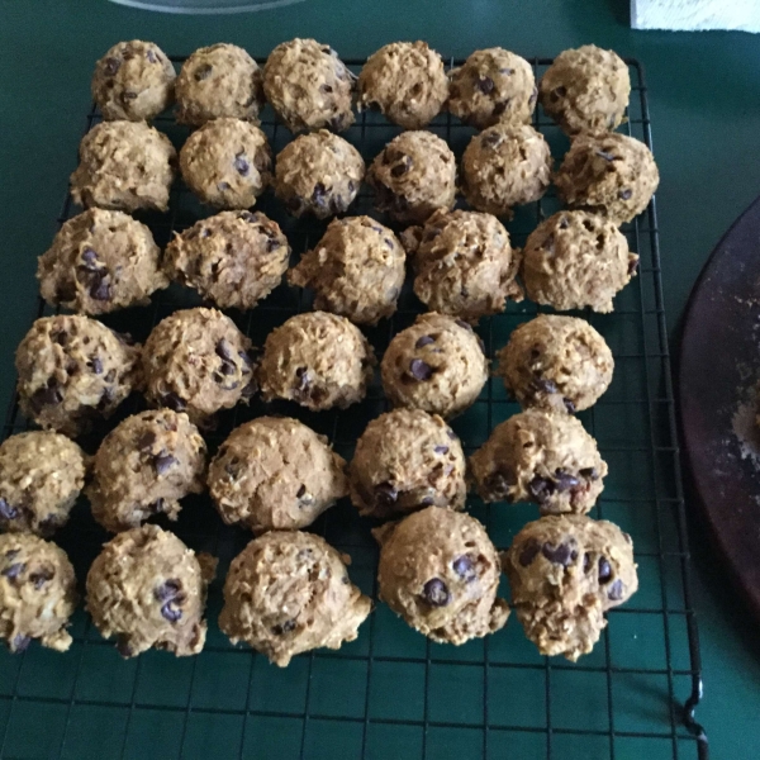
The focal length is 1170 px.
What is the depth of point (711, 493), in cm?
46.3
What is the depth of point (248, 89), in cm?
53.9
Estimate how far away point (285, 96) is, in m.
0.528
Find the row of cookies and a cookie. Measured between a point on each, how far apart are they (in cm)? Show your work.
Row of cookies: at (341, 265), depth ≈ 48.3 cm
Cookie: at (291, 597), depth ≈ 42.6 cm
Difference in the image plane ≈ 12.8 cm
Depth difference = 48.3 − 42.6 = 5.7 cm
Straight-line distance = √(difference in the image plane² + depth difference²) = √(12.8² + 5.7²) = 14.0 cm
